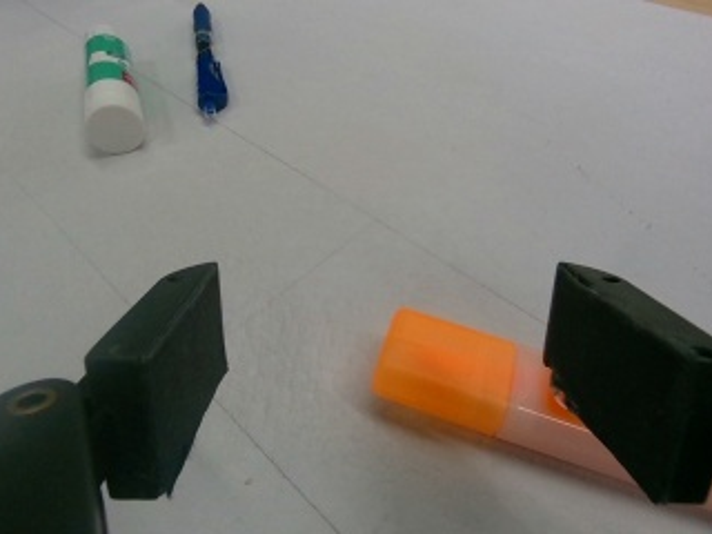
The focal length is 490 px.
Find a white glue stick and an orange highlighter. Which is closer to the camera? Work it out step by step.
White glue stick: at (112, 83), depth ≈ 22.7 cm
Orange highlighter: at (461, 386), depth ≈ 12.9 cm
Comparison: 12.9 < 22.7
Closer: orange highlighter
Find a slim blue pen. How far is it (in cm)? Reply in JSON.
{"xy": [208, 54], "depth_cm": 27.6}
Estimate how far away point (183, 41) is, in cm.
31.2
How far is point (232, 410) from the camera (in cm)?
14.5
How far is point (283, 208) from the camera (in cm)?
20.4
